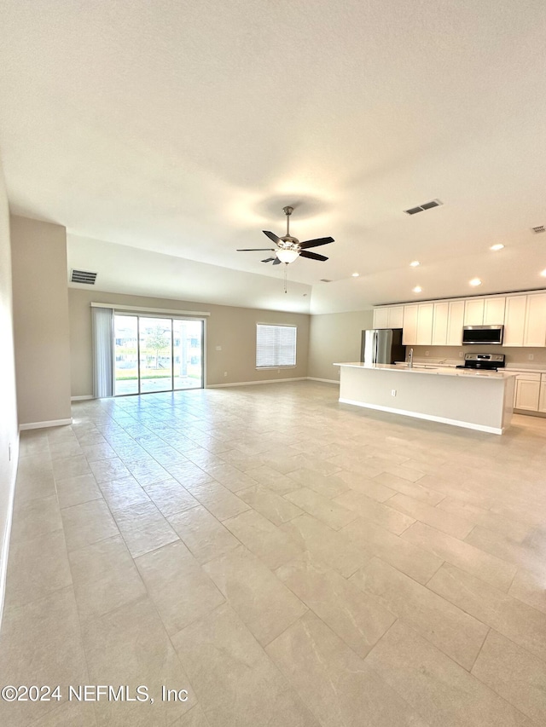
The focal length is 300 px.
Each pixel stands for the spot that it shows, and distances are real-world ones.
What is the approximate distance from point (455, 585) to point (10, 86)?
4.09 m

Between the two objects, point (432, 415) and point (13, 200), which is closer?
point (13, 200)

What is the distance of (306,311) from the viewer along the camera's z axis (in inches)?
423

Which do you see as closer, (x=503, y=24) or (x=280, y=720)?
(x=280, y=720)

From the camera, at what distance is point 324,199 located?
10.6 ft

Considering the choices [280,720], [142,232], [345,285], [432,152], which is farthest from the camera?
[345,285]

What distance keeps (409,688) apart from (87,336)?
7509 mm

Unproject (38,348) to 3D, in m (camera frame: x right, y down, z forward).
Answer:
(-3.39, -0.22, 4.30)

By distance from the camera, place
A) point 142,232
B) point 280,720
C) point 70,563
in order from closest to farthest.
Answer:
1. point 280,720
2. point 70,563
3. point 142,232

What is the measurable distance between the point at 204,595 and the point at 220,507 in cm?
87

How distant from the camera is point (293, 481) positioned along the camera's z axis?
298 centimetres

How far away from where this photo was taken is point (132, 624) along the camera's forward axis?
1.45 metres

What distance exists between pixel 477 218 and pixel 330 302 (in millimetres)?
5793

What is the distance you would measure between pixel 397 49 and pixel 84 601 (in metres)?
3.38

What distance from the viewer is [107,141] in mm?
2391

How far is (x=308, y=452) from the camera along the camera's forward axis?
12.4 ft

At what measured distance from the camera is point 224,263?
619 centimetres

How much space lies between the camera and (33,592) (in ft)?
5.36

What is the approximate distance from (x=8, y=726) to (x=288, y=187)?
3787mm

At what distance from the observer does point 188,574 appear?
5.84ft

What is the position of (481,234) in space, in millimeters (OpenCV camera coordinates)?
(2926, -1807, 4176)

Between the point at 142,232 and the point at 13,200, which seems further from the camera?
the point at 142,232

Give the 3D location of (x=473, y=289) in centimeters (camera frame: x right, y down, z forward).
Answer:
(446, -165, 664)
